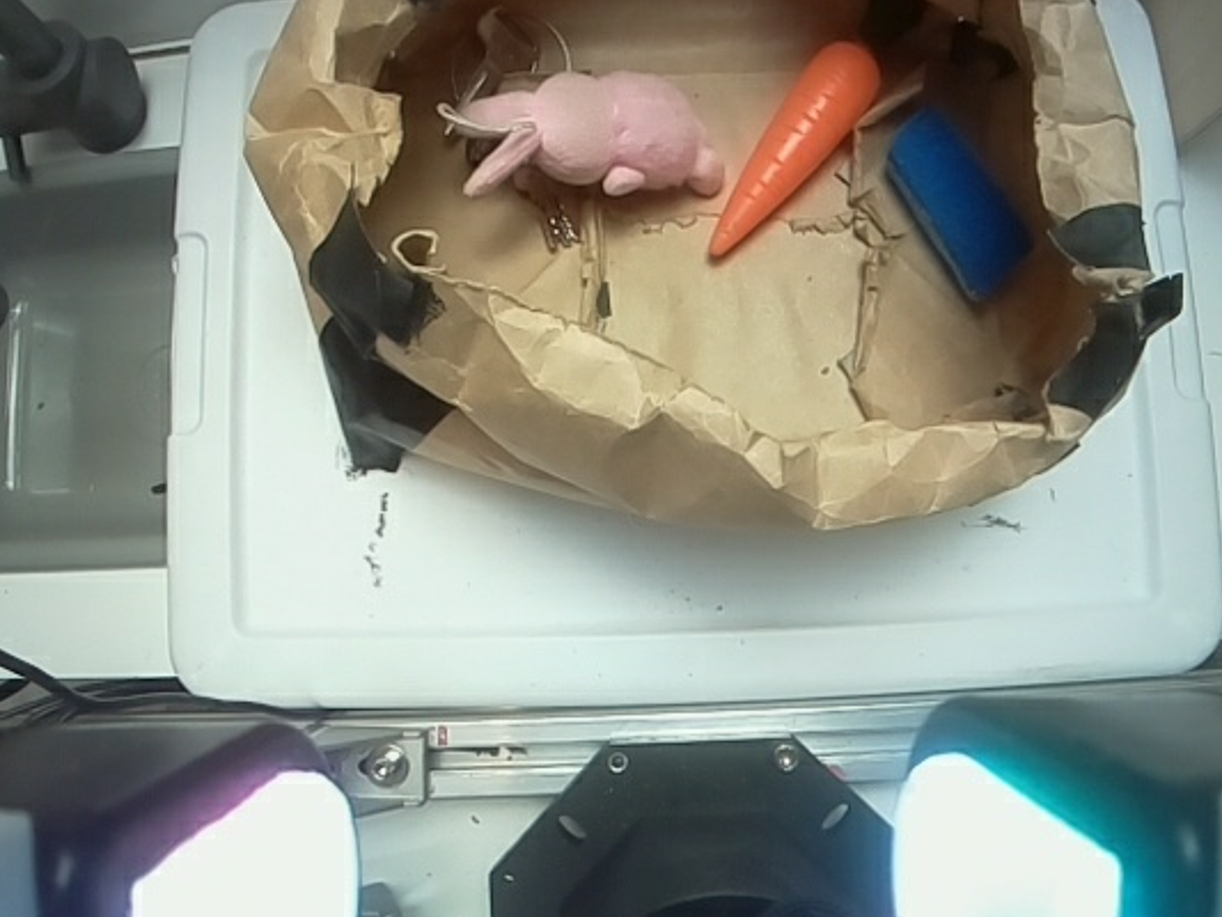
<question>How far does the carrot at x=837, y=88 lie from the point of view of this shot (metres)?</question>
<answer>0.278 m</answer>
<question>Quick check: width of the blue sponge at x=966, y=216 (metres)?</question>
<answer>0.030 m</answer>
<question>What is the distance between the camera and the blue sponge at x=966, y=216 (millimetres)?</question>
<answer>278 mm</answer>
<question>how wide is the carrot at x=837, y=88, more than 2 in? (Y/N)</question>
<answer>N</answer>
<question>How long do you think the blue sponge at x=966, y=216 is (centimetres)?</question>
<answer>7.0 cm</answer>
